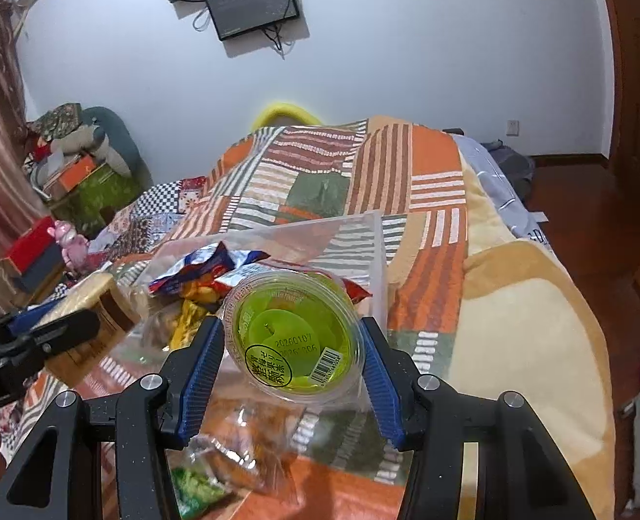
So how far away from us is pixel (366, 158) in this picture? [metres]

0.605

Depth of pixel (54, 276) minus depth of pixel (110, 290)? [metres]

0.692

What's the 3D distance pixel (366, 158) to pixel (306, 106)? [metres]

0.972

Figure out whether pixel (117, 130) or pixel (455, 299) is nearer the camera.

pixel (455, 299)

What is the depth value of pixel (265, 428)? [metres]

0.182

